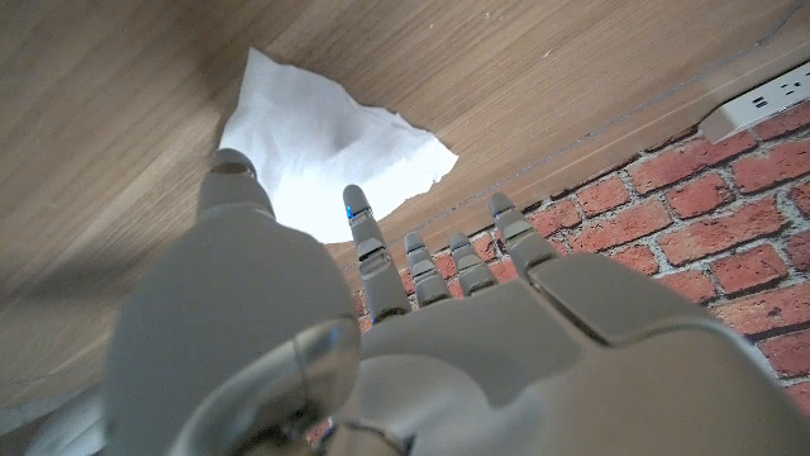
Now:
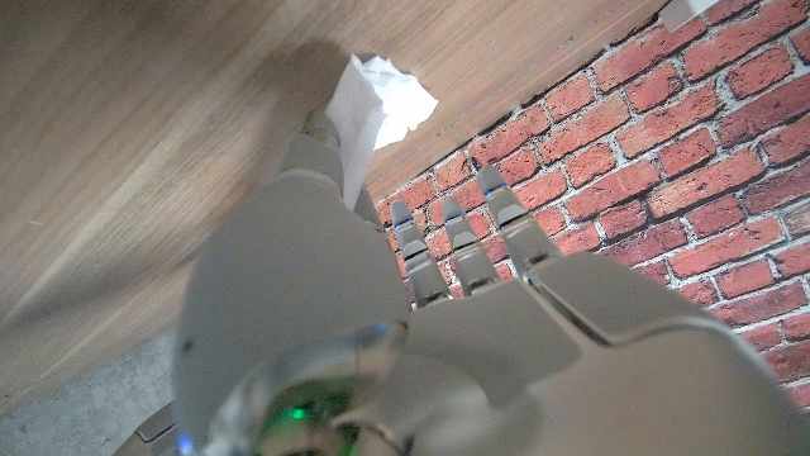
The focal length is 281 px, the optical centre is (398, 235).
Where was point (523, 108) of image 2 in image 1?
[553, 200]
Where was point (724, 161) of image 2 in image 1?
[801, 286]
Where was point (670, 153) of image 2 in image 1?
[726, 267]
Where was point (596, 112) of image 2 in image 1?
[633, 212]
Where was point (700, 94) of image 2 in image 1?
[757, 208]
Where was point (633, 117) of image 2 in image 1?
[676, 222]
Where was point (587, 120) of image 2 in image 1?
[623, 220]
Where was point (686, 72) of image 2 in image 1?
[737, 184]
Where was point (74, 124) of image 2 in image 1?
[85, 127]
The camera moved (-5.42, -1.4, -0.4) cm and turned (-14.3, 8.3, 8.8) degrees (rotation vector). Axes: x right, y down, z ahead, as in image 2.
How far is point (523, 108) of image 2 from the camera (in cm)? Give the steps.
Match in image 1: (553, 200)
Lens distortion: small, but non-square pixels can throw off triangulation
Depth ≈ 63.6 cm
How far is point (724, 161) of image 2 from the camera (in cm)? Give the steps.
Match in image 1: (801, 286)
Lens distortion: small
Corrected for the turn = (801, 286) rotated by (14.3, -8.3, -8.8) degrees = (699, 163)
Shift in x = 699 − 724 = -25 px
Pixels from centre = 699 − 398 = 301 px
Depth = (focal length × move right − pixels from centre × move ahead) / shift = (281 × (-5.42) − 301 × (-0.4)) / (-25) = (-1523.02 − (-120.4)) / (-25) = -1402.62 / (-25) = 56.1 cm
